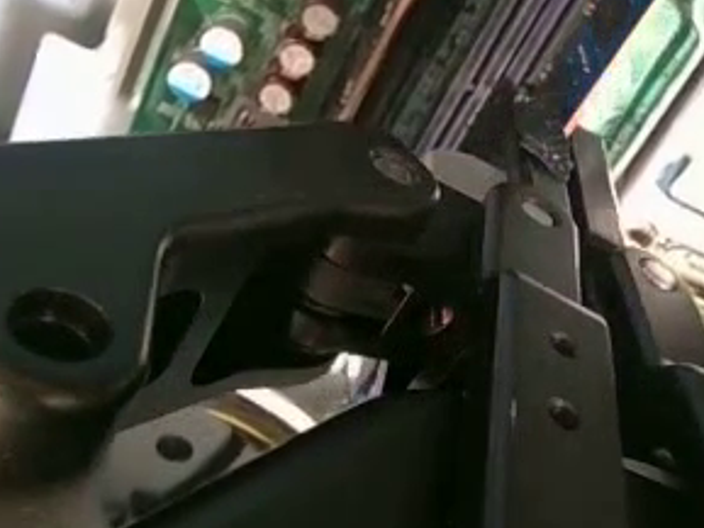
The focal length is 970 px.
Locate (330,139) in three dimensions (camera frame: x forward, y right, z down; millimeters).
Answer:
(111, -2, -14)

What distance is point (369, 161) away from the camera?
110mm

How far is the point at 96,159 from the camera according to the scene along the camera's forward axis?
91 mm

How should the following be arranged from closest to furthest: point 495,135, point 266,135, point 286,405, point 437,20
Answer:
point 266,135, point 495,135, point 437,20, point 286,405

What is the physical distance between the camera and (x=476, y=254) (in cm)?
10.9

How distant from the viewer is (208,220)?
0.089 metres

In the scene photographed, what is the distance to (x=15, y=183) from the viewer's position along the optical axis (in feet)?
0.277

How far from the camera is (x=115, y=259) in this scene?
81 mm

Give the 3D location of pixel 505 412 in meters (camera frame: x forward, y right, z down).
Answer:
(0.080, 0.013, 0.012)

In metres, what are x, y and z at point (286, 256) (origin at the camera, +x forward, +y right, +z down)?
(0.102, -0.007, -0.001)

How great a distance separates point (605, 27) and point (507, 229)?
8.2cm

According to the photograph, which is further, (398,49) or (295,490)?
(398,49)

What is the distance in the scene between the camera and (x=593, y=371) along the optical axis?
0.297ft

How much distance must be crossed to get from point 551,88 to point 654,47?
0.071ft

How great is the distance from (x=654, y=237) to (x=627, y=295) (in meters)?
0.088

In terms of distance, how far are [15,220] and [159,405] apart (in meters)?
0.025

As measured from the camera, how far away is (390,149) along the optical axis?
0.379 ft

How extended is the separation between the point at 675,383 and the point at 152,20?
0.139 m

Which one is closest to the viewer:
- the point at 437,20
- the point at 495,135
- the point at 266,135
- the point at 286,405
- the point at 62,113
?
the point at 266,135

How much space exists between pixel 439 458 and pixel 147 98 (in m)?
0.135

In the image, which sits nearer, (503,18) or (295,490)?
(295,490)

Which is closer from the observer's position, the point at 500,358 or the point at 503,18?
the point at 500,358

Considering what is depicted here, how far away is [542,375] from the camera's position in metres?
0.087
